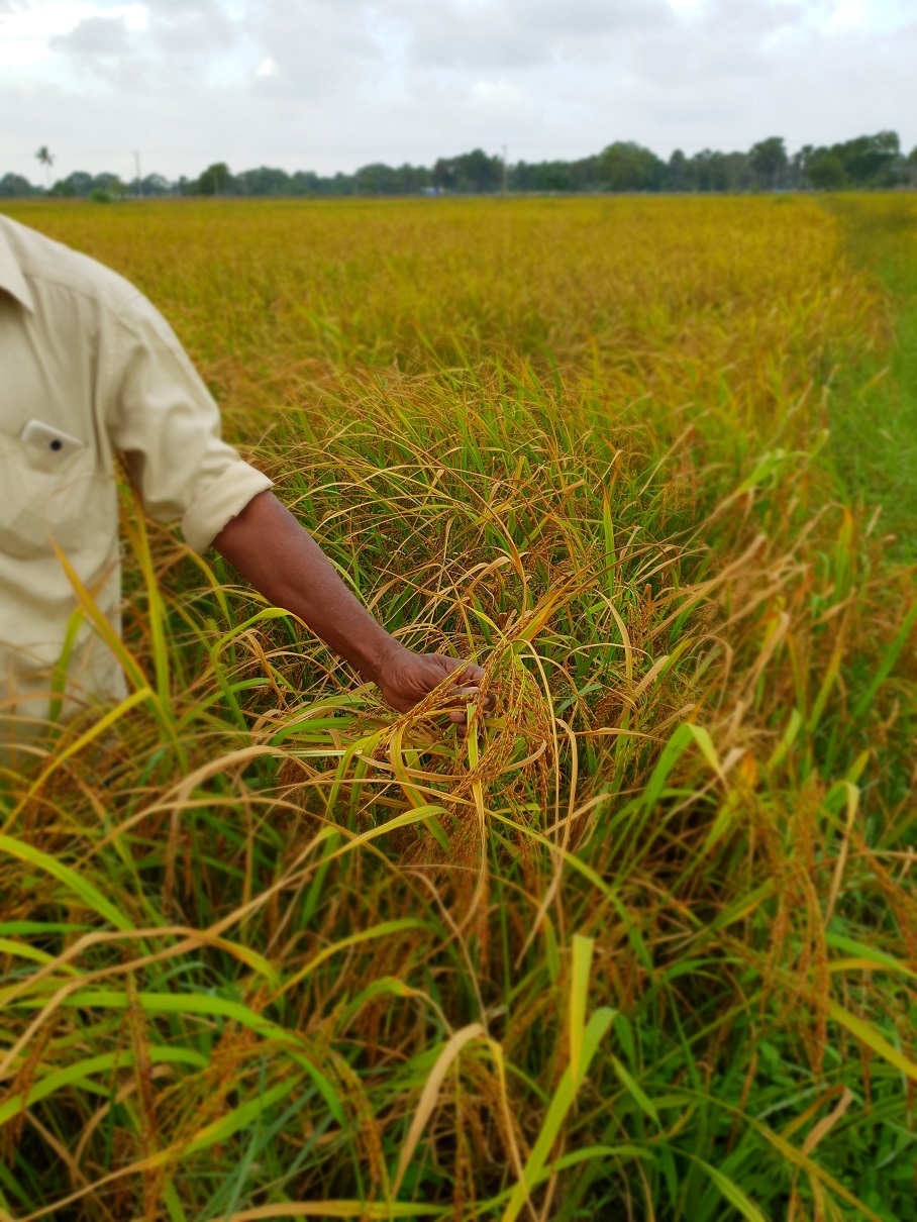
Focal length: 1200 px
> Compute the depth of the shirt sleeve at (174, 431) in camera coordinates. In m, please.
1.47 metres.
> I need the actual distance from the shirt sleeve at (174, 431) to the shirt cuff at (221, 504), not the on-screen one. In m, please.
0.30 metres.
